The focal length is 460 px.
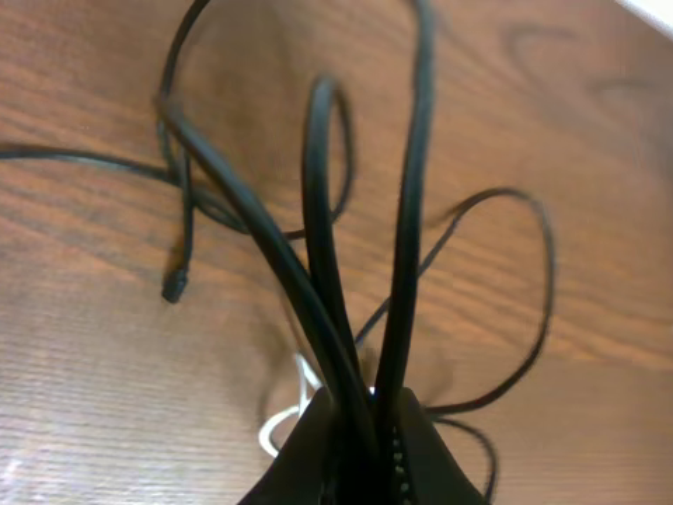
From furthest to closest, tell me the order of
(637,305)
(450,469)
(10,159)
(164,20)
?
(637,305) > (164,20) > (10,159) > (450,469)

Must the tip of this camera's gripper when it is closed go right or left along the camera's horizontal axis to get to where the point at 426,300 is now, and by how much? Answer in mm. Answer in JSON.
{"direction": "right", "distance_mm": 60}

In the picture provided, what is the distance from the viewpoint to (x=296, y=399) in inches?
11.14

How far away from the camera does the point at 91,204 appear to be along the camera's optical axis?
0.247 meters

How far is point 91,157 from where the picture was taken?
24.9cm

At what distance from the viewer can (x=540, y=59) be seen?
37.8cm

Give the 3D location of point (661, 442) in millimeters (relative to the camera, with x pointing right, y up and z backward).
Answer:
(313, -183, -414)

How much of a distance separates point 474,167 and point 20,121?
0.938 ft

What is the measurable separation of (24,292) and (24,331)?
0.019m

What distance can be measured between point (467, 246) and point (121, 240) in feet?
0.757

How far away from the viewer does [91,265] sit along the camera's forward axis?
24.6cm

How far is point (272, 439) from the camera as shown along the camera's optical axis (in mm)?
277

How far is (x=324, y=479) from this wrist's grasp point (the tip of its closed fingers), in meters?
0.028

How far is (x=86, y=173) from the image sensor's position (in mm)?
247

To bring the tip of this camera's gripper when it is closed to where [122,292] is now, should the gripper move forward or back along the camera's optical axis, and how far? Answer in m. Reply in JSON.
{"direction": "forward", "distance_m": 0.156}

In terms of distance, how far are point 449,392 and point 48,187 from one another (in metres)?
0.278

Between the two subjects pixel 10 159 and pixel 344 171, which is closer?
pixel 10 159

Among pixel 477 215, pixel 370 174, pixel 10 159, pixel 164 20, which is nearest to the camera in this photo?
pixel 10 159

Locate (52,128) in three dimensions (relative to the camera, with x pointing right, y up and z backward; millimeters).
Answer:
(-145, 64, -243)

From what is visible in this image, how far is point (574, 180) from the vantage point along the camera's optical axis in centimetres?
38.6

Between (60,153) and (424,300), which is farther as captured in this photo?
(424,300)

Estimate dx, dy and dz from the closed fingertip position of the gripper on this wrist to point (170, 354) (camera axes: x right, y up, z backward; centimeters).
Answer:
(-9.7, -2.2, -16.3)

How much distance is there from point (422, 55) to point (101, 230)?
24.5cm

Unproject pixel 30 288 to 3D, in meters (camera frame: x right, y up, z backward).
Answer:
(-0.152, -0.018, -0.235)

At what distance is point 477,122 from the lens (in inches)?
13.71

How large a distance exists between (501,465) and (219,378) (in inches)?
8.90

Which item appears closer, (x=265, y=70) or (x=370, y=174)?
(x=265, y=70)
